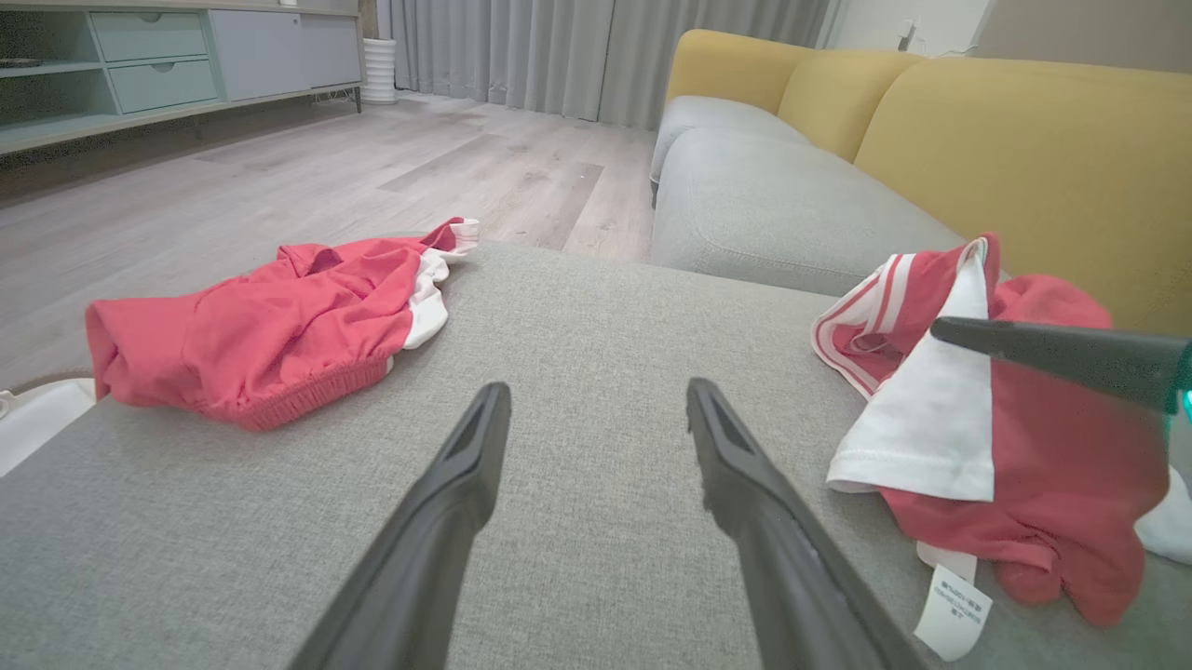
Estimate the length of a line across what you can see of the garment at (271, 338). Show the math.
Actual span ≈ 22.4 cm
Edges: (96, 390), (438, 290)
Span in the image = sqrt((438 - 96)^2 + (390 - 290)^2) = 356 px
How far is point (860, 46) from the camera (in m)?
2.336
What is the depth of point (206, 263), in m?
1.065
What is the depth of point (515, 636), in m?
0.172
